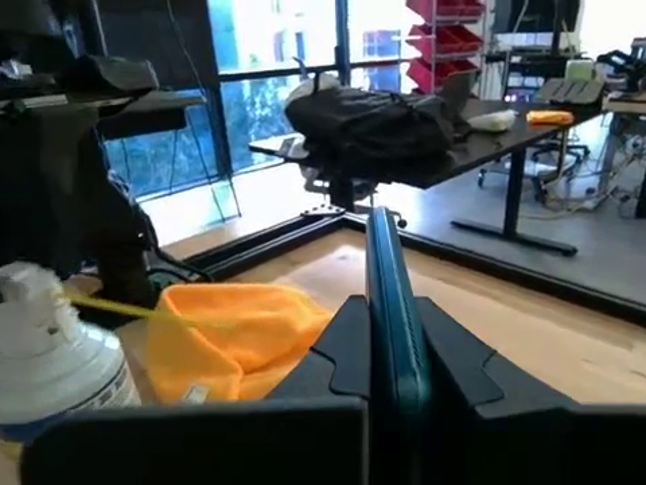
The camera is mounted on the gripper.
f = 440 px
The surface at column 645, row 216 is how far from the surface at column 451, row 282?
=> 2.98 meters.
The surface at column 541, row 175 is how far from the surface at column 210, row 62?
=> 2.86 meters.
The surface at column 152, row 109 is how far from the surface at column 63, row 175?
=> 0.77 meters.
